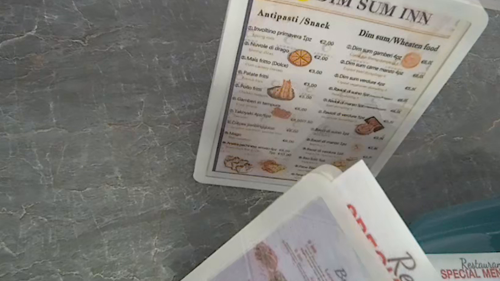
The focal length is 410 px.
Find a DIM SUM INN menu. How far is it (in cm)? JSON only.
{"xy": [328, 68], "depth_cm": 29.5}
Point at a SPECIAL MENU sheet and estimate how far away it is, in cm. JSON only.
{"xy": [384, 252], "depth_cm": 17.1}
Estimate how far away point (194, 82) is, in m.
0.43
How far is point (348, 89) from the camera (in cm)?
31.0
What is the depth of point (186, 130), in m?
0.40
